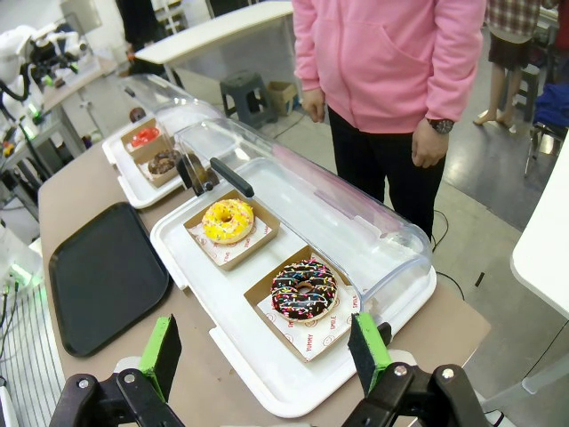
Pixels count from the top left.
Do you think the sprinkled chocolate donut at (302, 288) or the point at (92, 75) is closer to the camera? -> The sprinkled chocolate donut at (302, 288).
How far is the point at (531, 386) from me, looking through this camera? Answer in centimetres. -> 59.7 centimetres.
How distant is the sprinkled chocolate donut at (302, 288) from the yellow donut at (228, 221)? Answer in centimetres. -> 20.7 centimetres.
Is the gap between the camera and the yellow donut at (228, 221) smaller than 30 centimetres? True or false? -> False.
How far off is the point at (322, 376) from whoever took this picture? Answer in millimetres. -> 388 millimetres.
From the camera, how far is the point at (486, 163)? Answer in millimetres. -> 1810 millimetres.
